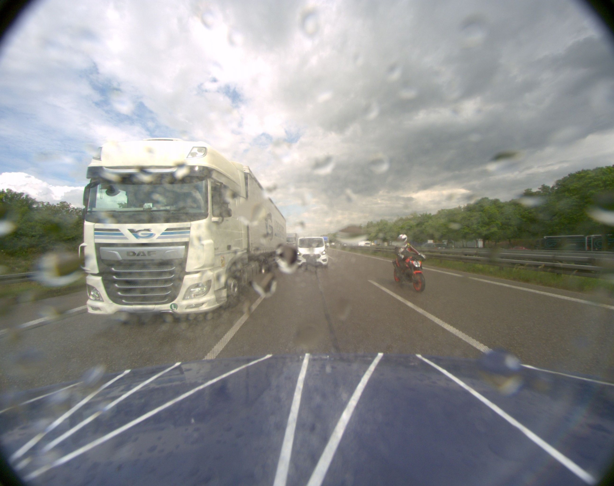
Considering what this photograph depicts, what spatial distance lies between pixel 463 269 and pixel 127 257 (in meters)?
12.4

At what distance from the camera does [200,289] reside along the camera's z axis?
13.3 feet

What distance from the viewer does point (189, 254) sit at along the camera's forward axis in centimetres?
450

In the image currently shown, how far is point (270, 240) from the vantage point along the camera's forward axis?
36.1 ft

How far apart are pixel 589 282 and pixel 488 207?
163 ft

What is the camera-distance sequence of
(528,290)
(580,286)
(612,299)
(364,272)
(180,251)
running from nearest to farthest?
(180,251)
(612,299)
(580,286)
(528,290)
(364,272)

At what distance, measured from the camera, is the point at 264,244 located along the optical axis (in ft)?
30.8

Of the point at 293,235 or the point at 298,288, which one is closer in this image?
the point at 298,288

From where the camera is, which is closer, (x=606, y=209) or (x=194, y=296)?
(x=194, y=296)

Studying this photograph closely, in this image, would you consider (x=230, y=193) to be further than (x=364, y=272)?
No

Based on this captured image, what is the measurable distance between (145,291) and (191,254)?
3.53ft

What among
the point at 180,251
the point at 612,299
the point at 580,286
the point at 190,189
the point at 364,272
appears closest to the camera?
the point at 180,251

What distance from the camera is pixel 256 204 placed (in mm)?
8083

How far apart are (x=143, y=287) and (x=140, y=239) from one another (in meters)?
0.88

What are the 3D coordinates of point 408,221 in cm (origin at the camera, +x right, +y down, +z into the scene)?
(3659, -845, 7836)

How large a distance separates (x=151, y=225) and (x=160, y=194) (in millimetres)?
640

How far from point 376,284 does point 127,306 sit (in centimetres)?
740

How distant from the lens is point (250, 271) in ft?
23.9

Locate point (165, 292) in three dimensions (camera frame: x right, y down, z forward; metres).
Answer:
(-2.61, 0.87, 3.94)

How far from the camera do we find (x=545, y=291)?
6477 mm

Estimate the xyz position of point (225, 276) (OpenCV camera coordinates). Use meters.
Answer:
(-1.86, 0.69, 4.84)

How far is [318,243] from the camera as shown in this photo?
15.0 metres

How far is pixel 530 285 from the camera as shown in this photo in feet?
22.9
